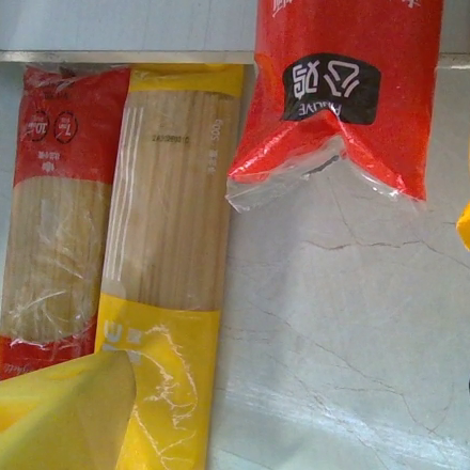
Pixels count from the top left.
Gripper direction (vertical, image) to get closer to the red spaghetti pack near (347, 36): up.
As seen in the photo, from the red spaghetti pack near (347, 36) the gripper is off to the left.
